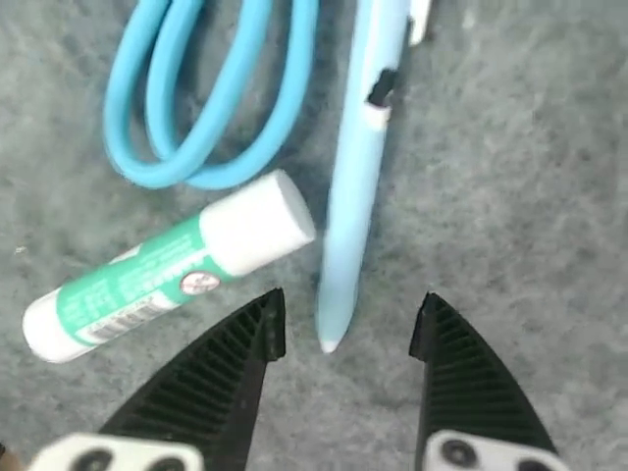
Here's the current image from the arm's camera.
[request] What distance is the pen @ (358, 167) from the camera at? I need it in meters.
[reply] I'd estimate 0.107 m.
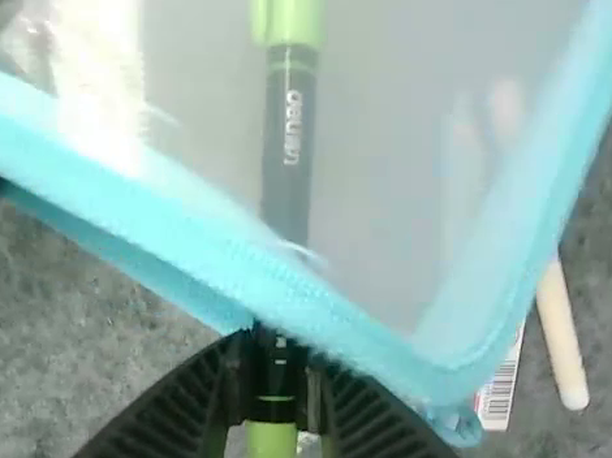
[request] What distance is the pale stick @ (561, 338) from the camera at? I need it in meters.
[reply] I'd estimate 0.238 m.
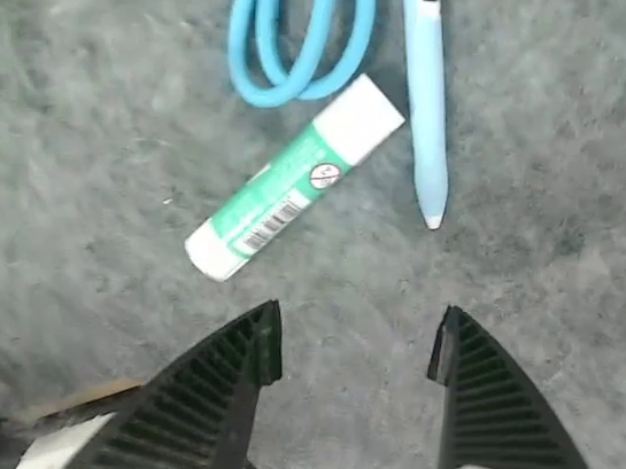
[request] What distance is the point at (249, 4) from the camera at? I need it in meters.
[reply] I'd estimate 0.157 m.
